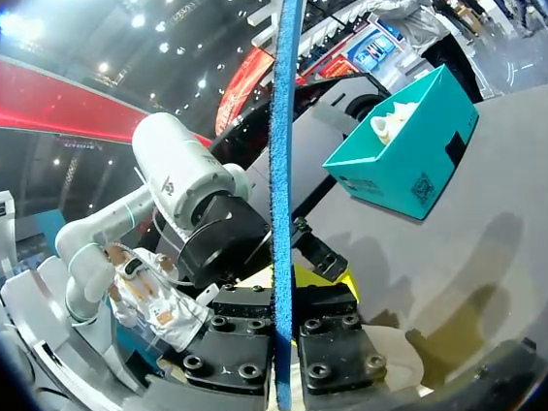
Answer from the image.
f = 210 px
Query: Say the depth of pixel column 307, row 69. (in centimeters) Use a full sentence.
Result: The distance between the lens and pixel column 307, row 69 is 568.5 cm.
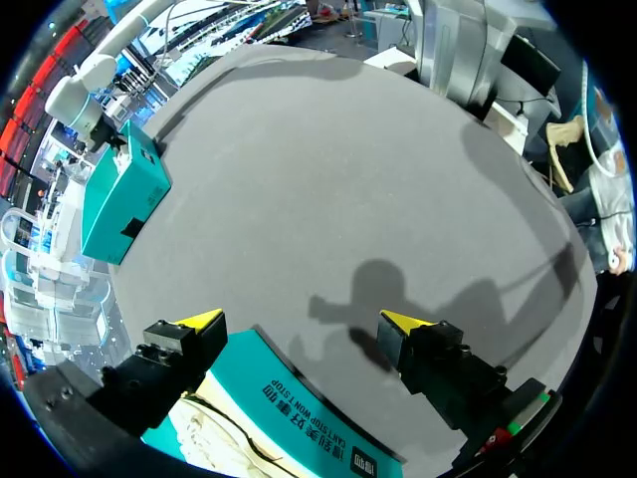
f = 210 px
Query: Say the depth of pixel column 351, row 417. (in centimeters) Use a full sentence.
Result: The distance between the lens and pixel column 351, row 417 is 22.4 cm.
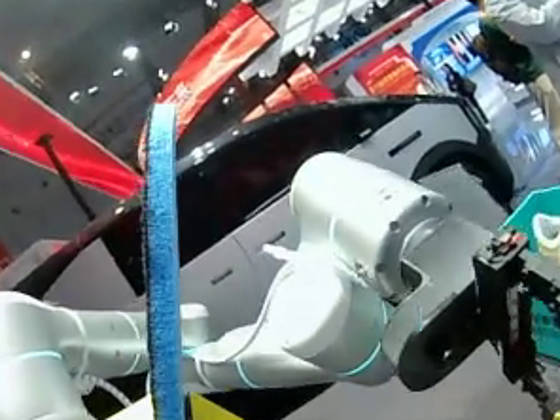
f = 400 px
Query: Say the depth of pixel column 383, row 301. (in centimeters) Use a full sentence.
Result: The distance between the lens and pixel column 383, row 301 is 32.7 cm.
